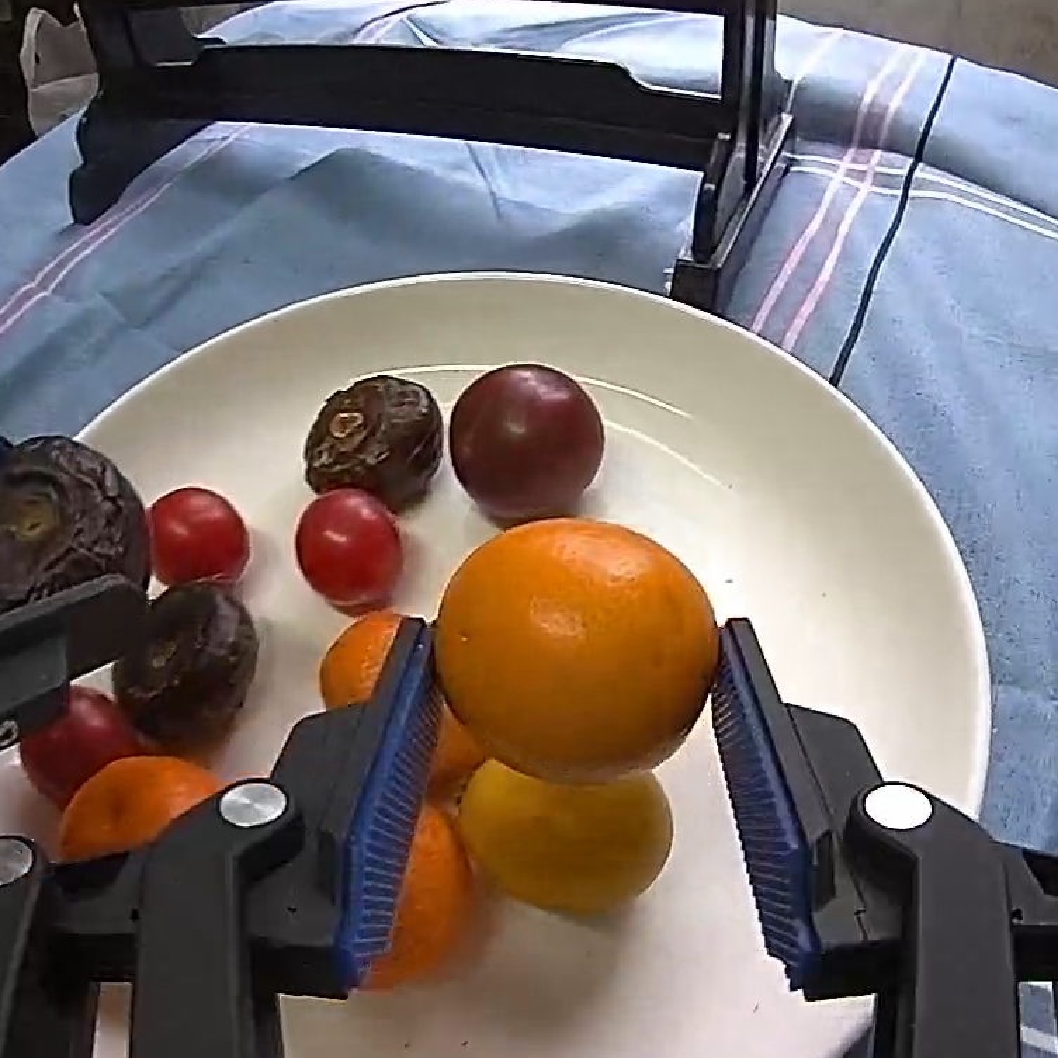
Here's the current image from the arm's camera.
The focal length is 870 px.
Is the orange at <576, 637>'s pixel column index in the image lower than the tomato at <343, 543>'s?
No.
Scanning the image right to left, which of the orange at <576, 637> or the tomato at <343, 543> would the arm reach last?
The tomato.
